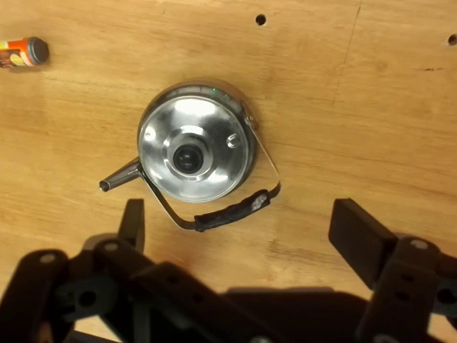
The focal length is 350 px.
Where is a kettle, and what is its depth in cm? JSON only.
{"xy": [198, 137], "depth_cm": 28.9}
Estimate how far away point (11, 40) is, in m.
0.36
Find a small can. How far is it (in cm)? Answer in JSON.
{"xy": [25, 53], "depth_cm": 35.9}
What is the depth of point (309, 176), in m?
0.36
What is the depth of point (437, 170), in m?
0.33
